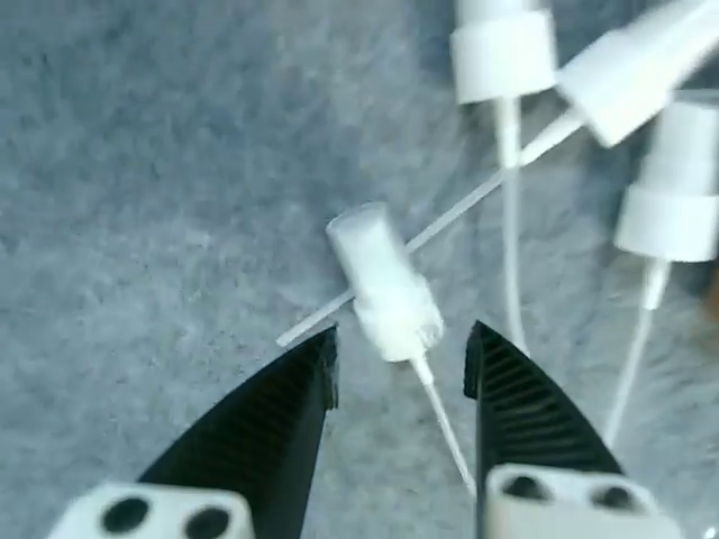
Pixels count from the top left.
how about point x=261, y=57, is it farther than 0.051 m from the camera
Yes.
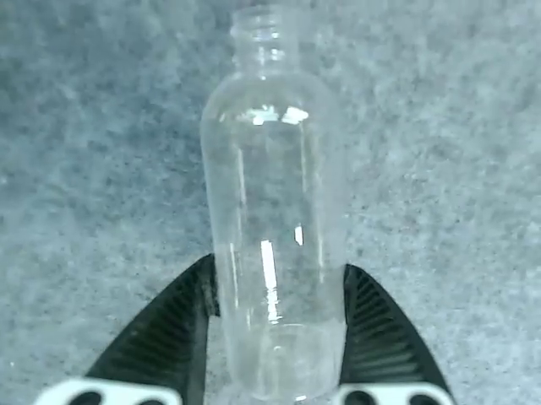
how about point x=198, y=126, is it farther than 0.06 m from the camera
Yes.
